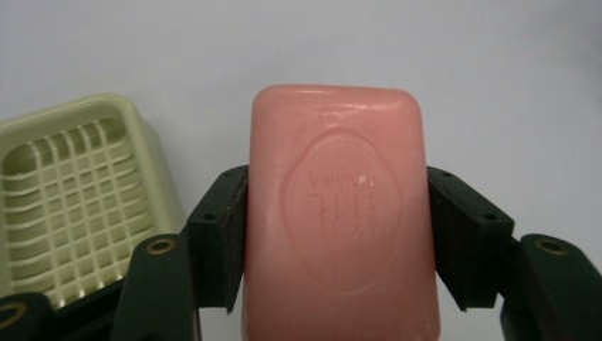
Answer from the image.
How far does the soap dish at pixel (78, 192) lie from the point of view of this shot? 6.6 inches
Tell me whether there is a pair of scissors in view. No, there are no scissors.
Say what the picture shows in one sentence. A pink bar of soap is gripped between two black fingers above a plain pale surface, with a light yellow-green slotted plastic container on the left.
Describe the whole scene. A black two-fingered gripper holds a pink bar of soap with an oval emblem and lettering pressed into its face. To the left is a pale yellow-green plastic basket or tray with a grid of slots. The background is a plain, light grey surface.
